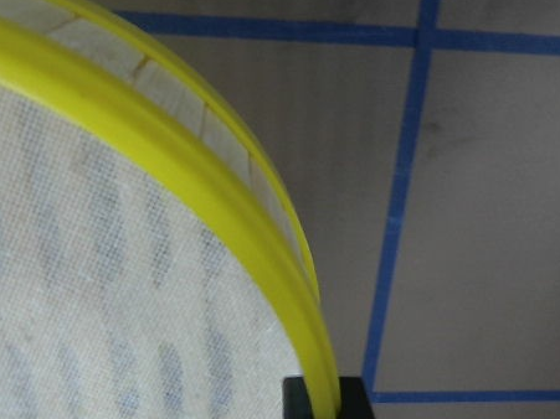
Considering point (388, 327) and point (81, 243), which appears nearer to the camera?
point (81, 243)

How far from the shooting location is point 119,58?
0.115m

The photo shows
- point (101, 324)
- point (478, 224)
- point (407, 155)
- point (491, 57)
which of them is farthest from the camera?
point (478, 224)

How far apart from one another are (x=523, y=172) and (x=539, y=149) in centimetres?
1.6

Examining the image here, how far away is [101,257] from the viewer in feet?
0.509

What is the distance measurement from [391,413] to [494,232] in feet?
0.490

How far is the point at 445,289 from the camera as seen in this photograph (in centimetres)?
35.7

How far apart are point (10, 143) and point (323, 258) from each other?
0.227 meters

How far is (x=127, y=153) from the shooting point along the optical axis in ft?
0.326

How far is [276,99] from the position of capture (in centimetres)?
29.6

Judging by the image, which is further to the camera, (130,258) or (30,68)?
(130,258)

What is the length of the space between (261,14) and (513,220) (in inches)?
7.46

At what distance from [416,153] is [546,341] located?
171mm

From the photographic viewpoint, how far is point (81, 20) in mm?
122

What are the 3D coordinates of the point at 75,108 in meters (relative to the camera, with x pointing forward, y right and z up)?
(0.095, -0.034, 0.017)

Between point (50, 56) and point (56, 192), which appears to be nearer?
point (50, 56)

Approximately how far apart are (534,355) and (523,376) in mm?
18

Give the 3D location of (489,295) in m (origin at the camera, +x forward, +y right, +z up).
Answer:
(0.363, 0.133, -0.054)

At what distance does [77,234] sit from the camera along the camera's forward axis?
0.498 feet

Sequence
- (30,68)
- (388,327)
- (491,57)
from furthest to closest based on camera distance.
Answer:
(388,327) → (491,57) → (30,68)

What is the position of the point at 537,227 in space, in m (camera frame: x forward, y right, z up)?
(0.343, 0.154, -0.011)

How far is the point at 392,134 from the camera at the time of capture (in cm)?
30.9

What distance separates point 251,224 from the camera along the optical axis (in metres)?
0.112
